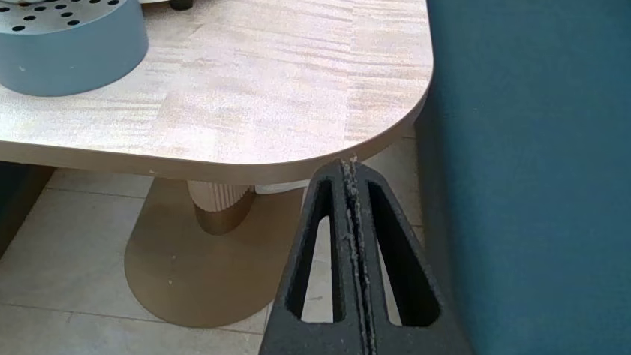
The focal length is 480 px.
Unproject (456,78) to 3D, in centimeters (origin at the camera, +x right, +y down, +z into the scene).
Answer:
(24.1, -17.0, 84.5)

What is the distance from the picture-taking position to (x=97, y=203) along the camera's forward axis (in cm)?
122.2

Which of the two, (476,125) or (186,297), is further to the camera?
(186,297)

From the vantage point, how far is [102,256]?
3.680 feet

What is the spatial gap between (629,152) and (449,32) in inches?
15.13

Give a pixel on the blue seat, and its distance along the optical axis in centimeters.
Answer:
(578, 175), 69.5 centimeters

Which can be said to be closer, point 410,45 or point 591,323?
point 410,45

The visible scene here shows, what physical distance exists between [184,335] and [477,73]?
77.5 centimetres

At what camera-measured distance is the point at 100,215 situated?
120.1 cm

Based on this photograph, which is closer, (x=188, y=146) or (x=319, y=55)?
(x=188, y=146)

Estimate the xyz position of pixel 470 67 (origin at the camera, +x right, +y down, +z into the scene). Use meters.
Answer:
(0.272, -0.192, 0.864)

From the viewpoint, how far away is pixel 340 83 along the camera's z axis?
36.2 cm

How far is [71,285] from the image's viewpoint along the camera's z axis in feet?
3.50

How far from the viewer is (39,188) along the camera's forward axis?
1189mm

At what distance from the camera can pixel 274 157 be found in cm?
31.9

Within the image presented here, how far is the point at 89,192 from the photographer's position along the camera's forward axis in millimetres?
1247

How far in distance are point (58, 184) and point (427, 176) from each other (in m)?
0.97

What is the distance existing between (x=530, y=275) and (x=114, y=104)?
0.50 metres
